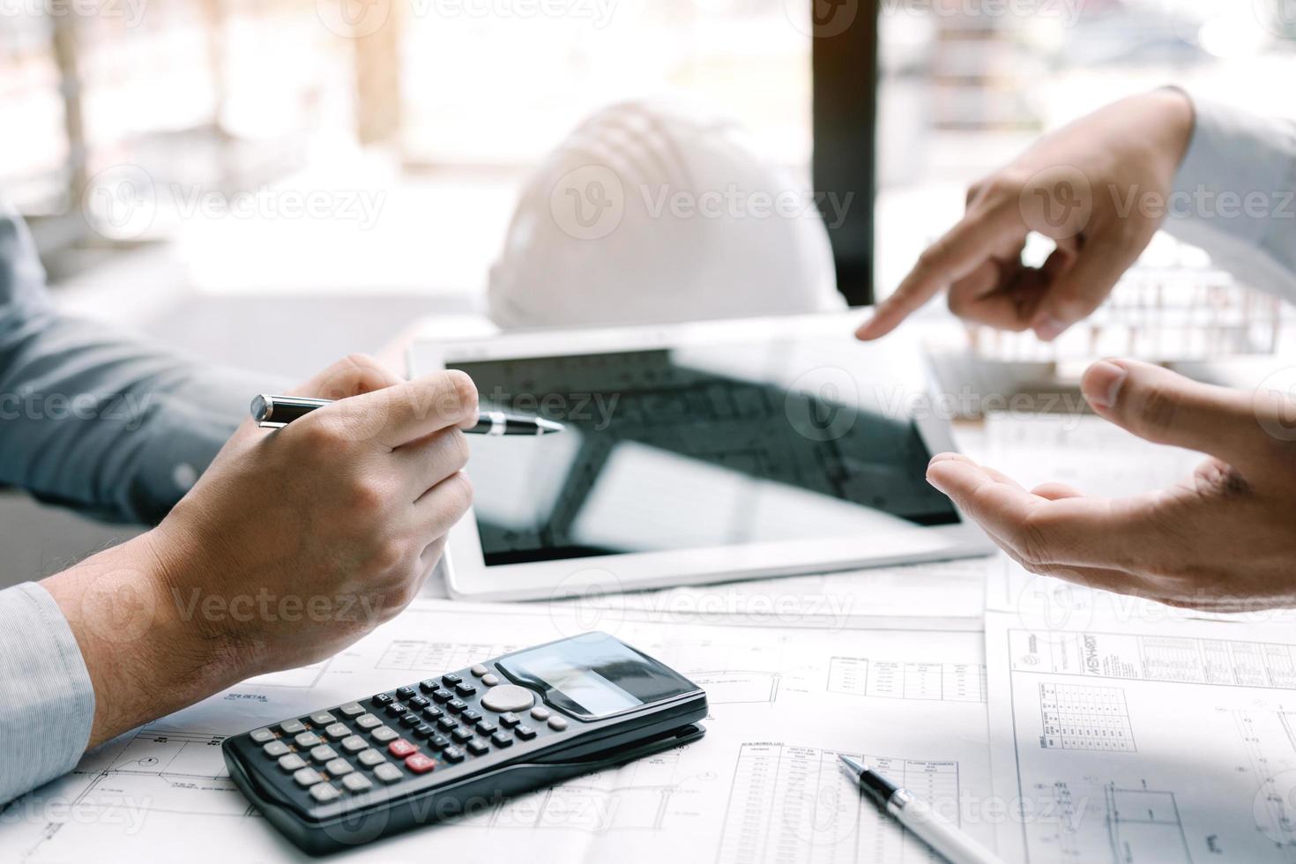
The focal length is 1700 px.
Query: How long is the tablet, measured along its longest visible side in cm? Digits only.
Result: 23.5
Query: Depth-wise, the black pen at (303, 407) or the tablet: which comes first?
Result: black pen
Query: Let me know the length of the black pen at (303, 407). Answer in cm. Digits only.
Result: 12.7
